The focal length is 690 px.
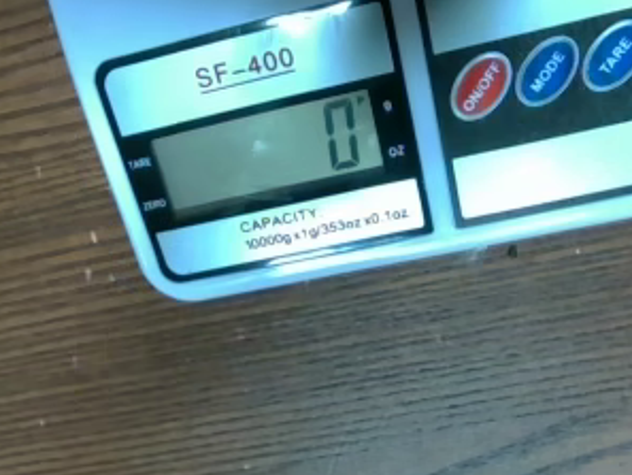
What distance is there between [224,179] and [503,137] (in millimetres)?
65

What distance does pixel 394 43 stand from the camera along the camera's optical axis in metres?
0.152

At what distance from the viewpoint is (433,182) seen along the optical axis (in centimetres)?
16.3

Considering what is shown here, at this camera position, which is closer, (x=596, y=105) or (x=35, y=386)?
(x=596, y=105)

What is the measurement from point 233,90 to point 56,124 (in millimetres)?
57

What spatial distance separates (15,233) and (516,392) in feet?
0.481

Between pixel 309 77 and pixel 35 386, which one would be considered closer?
pixel 309 77

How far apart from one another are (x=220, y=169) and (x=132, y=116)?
2.3 centimetres

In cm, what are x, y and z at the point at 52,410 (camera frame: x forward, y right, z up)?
(20.6, -8.0, -5.2)

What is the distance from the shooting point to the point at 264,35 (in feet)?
0.502

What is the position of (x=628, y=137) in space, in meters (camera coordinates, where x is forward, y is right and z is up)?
(0.156, 0.070, 0.022)

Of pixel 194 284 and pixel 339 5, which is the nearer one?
pixel 339 5

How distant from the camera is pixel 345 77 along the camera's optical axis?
0.510 ft

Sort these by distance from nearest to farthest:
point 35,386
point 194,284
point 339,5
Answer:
1. point 339,5
2. point 194,284
3. point 35,386

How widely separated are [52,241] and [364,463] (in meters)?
0.110

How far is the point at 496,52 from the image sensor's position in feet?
0.497

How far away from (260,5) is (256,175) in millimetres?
38

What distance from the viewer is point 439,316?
18.7cm

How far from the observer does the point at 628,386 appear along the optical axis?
0.612 feet

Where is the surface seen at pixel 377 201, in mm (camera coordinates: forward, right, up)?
(165, 15, 8)

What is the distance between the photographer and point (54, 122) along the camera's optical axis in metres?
0.185

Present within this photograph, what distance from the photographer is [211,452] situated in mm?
204

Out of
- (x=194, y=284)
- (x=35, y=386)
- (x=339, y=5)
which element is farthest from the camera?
(x=35, y=386)
